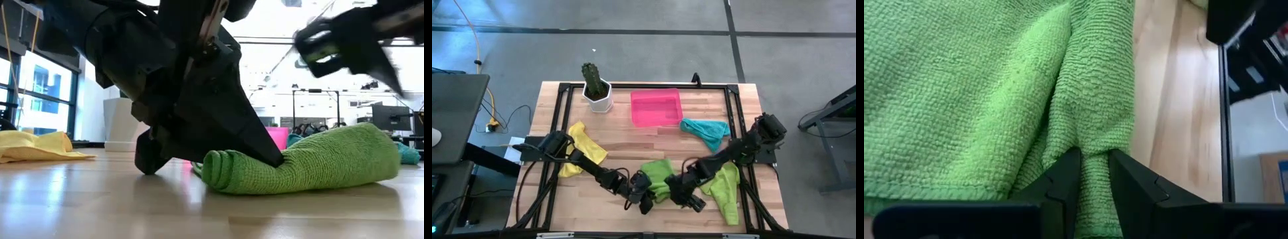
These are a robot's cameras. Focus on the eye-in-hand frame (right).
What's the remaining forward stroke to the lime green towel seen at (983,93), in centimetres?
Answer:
approximately 0.8 centimetres
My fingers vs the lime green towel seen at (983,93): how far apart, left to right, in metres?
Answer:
0.057 metres left
